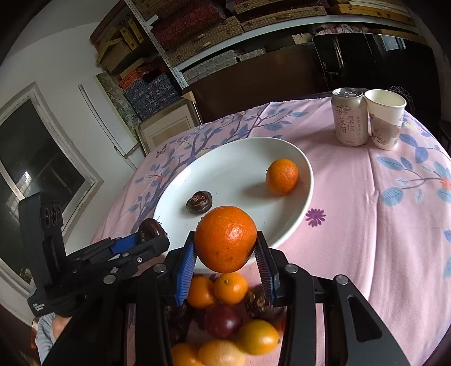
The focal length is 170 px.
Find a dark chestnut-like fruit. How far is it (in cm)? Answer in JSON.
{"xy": [199, 203], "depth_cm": 26.3}
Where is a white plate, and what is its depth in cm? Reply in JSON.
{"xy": [232, 172], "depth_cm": 31.9}
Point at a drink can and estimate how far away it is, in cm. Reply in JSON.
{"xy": [348, 102], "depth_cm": 18.6}
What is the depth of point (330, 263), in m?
0.146
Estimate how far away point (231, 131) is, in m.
0.452
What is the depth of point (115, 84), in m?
1.145
